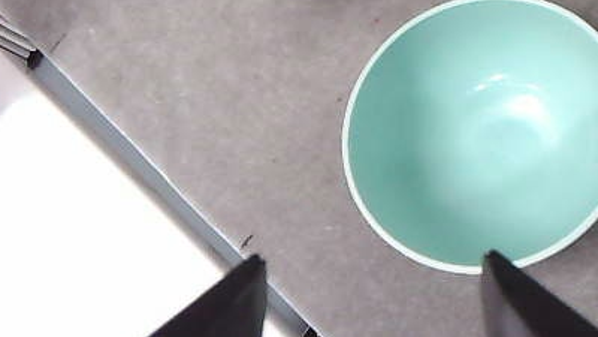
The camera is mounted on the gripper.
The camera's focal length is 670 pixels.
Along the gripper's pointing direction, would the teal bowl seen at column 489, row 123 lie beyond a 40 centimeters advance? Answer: no
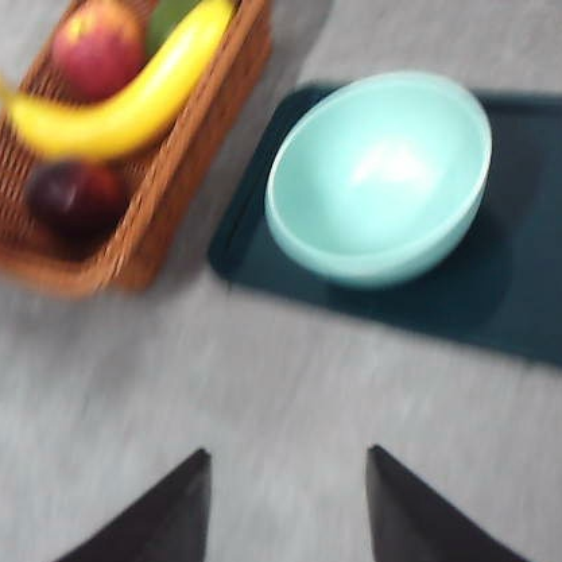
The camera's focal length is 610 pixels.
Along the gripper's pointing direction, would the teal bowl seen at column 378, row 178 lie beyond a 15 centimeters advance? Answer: yes
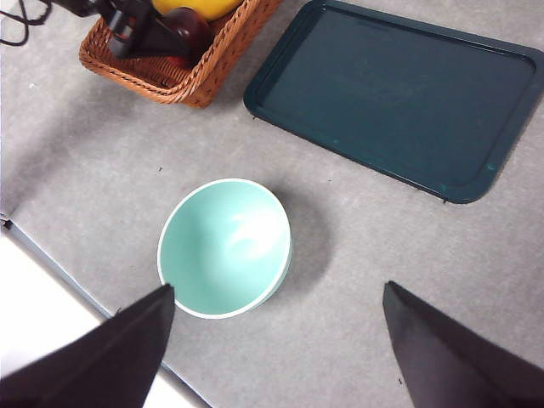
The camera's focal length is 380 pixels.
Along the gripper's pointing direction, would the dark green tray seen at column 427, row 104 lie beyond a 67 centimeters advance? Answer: no
